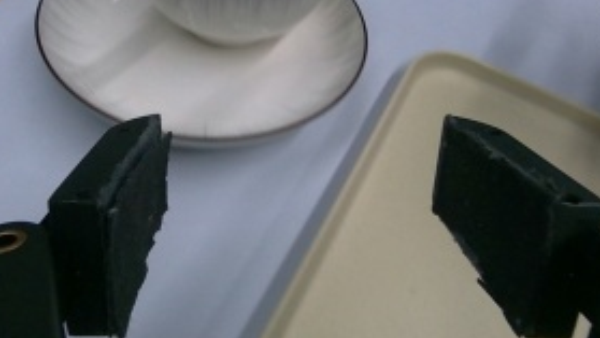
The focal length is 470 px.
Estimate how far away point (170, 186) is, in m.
0.22
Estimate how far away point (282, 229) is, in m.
0.21
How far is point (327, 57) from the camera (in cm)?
27.6
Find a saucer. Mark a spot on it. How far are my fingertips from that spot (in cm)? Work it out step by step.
Where the fingertips would meet: pixel (302, 145), depth ≈ 11.2 cm
Saucer: pixel (231, 93), depth ≈ 25.6 cm
Forward = object depth − fingertip depth = 25.6 − 11.2 = 14.4 cm
Right of the fingertips ≈ -2.5 cm
Down from the fingertips ≈ -2.0 cm
Total distance = √(forward² + right² + down²) = √(14.4² + (-2.5)² + (-2.0)²) = 14.8 cm
